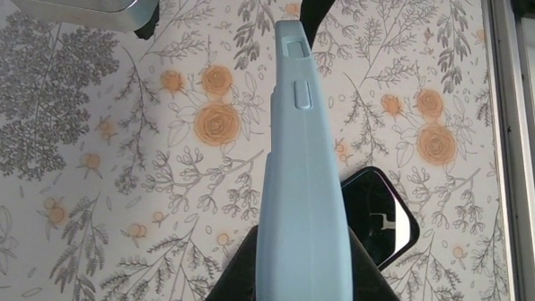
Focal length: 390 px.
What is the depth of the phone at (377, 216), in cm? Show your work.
Real span: about 7.6 cm
Edges: (351, 176), (402, 252)
Span in the image = sqrt((402 - 351)^2 + (252 - 176)^2) = 92 px
Distance = focal length * real span / span in the image = 390 * 7.6 / 92 = 32.2 cm
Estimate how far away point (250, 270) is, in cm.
6.8
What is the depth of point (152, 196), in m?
0.314
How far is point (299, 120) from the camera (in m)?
0.090
